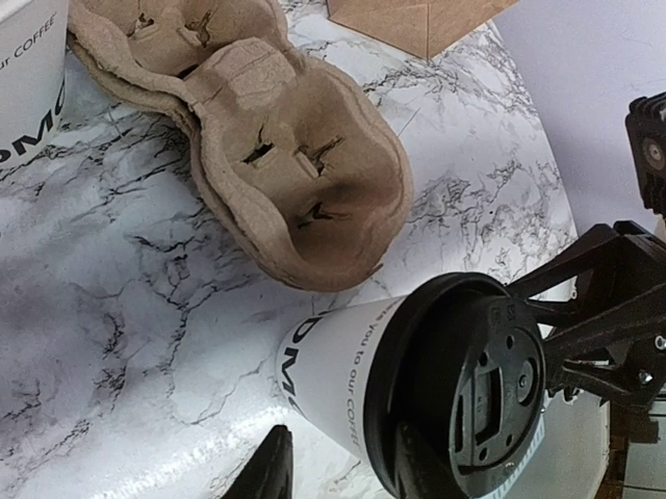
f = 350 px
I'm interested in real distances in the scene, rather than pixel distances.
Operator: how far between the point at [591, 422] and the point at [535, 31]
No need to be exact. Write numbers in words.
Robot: seventy-two centimetres
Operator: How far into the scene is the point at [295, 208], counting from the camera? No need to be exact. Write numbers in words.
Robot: nineteen centimetres
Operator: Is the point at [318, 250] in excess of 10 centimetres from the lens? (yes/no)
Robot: yes
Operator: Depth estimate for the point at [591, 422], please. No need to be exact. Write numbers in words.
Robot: forty-nine centimetres
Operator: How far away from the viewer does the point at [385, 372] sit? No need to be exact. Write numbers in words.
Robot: ten centimetres
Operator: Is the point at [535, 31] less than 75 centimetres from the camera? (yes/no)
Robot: yes
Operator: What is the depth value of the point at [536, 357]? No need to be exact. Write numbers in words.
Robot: eleven centimetres
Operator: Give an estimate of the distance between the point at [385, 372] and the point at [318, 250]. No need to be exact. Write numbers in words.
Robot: nine centimetres
